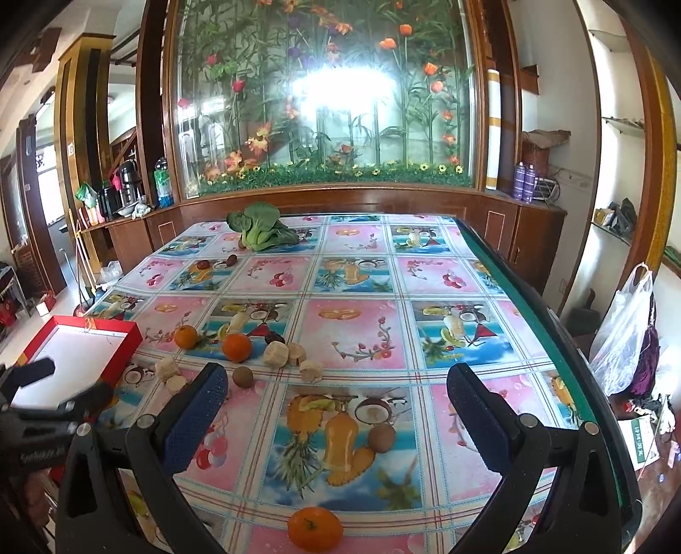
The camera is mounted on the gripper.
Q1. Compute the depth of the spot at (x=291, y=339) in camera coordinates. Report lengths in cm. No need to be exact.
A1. 31 cm

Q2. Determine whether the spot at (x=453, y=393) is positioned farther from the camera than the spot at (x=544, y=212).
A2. no

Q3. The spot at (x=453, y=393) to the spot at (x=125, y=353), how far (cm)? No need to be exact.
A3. 36 cm

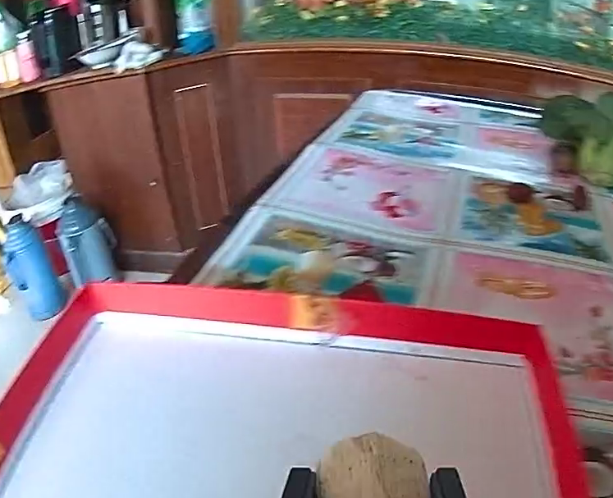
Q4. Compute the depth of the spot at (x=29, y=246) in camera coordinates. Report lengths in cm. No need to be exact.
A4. 144 cm

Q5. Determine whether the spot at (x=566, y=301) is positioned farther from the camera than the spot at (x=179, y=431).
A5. yes

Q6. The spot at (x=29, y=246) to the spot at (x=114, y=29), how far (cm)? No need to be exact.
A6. 76 cm

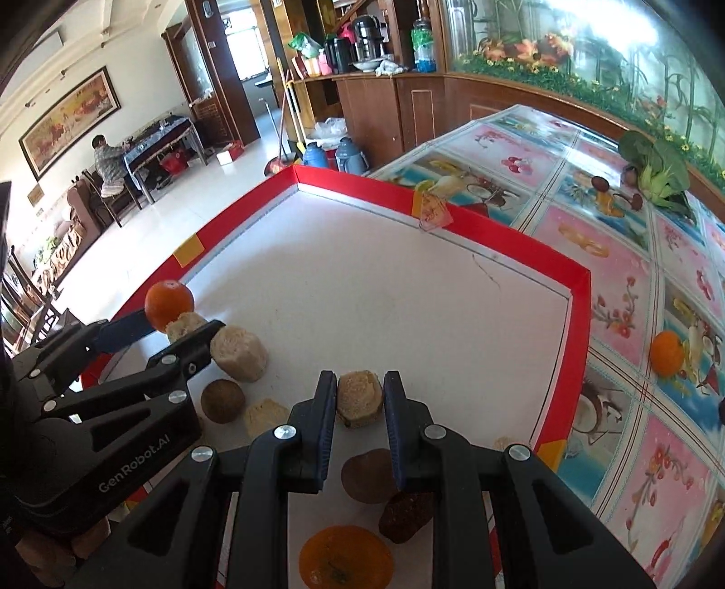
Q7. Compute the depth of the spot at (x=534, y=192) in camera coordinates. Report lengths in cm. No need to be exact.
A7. 23 cm

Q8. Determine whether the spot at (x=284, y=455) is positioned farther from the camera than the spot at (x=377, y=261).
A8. no

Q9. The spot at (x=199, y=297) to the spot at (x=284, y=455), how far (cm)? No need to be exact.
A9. 15 cm

